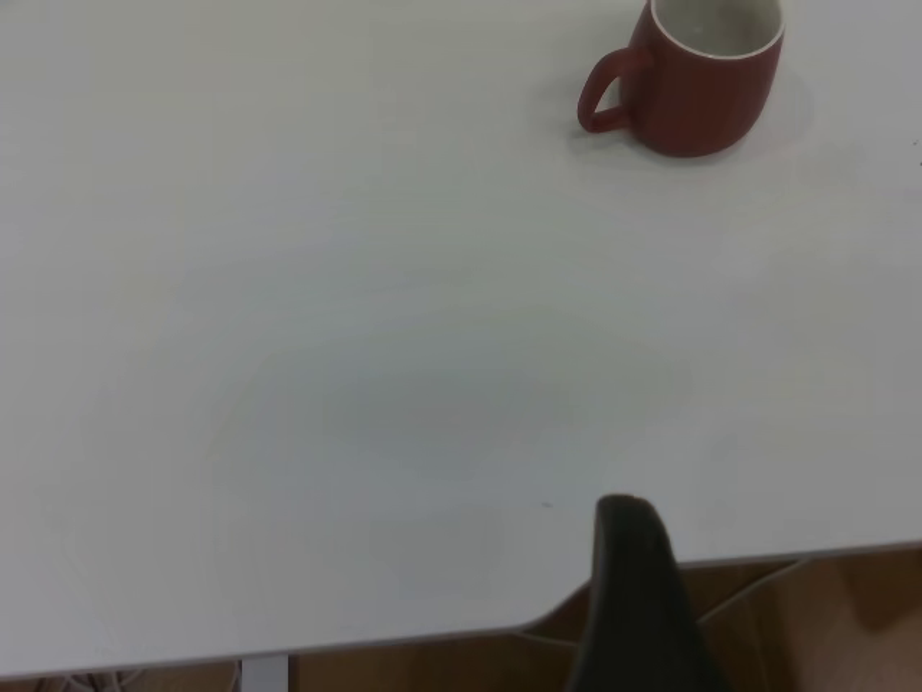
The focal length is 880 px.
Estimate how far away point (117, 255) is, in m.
0.552
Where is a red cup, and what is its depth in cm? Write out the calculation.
Pixel: (695, 75)
Edge pixels: (588, 79), (774, 79)
Span in the image = 774 − 588 = 186 px
True span ≈ 11.2 cm
Distance = focal length × true span / span in the image = 880 × 11.2 / 186 = 53.0 cm
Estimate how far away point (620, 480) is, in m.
0.491
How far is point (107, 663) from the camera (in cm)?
44.8
